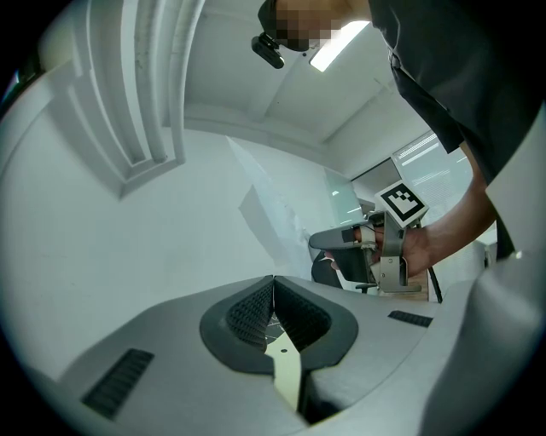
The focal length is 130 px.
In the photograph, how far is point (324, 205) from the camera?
65.18 inches

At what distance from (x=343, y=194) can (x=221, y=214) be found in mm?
1846

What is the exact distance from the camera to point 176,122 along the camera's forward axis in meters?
0.625

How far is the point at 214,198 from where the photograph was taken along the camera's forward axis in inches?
40.91

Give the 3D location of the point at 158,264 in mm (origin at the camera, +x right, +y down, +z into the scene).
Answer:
(-822, 340, 699)

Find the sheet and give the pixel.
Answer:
(274, 213)

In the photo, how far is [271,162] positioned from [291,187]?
38.5 centimetres

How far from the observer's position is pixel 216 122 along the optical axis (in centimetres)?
133.2

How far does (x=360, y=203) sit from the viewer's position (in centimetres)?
237.8

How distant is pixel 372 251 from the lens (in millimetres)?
167

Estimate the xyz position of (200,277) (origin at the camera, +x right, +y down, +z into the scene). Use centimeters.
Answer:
(-54.0, 44.7, 82.1)

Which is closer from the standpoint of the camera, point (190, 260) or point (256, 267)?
point (190, 260)

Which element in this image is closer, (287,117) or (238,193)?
(238,193)

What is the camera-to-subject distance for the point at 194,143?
108.3 cm

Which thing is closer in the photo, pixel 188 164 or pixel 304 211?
pixel 188 164

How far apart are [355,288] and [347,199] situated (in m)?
1.365

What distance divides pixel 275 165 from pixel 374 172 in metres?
2.939

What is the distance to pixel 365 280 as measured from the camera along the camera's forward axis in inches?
6.94
